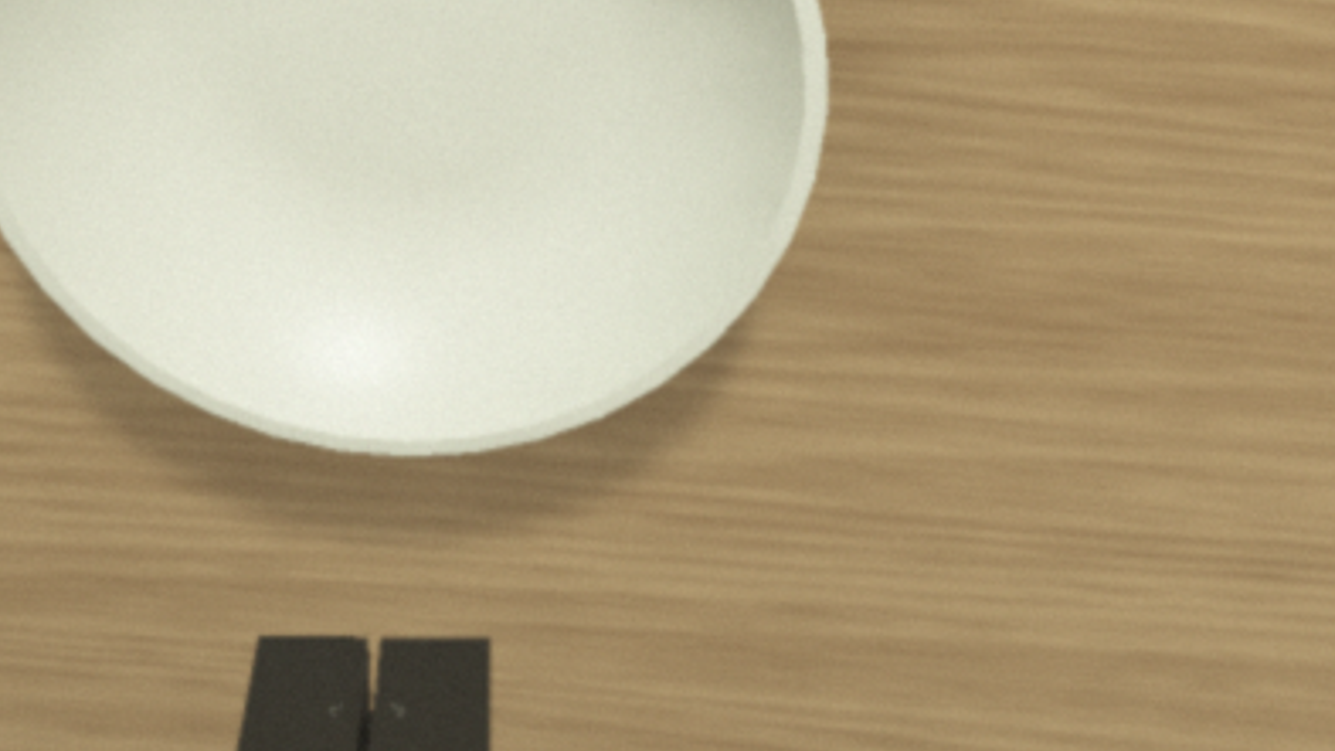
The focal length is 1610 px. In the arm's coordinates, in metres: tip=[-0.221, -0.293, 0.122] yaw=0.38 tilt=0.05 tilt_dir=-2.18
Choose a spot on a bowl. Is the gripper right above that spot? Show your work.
Bowl: at (385, 56)
Where the gripper would land: (480, 10)
Offset right in the image ≈ -0.015 m
Offset up in the image ≈ -0.007 m
Image right, in the arm's axes = (cos(yaw), sin(yaw)) = (cos(0.38), sin(0.38)) = (0.929, 0.371)
Image up, in the arm's axes = (-sin(yaw), cos(yaw)) = (-0.371, 0.929)
Move = offset right · image right + offset up · image up = -0.015 · (0.929, 0.371) + (-0.007) · (-0.371, 0.929) = (-0.011, -0.012) m
New position = tip + move = (-0.221, -0.293) + (-0.011, -0.012) = (-0.232, -0.305) m
Length of the move = √((-0.011)² + (-0.012)²) = 0.016 m
Lined up (within 0.02 m)? 0.016 < 0.02, so yes
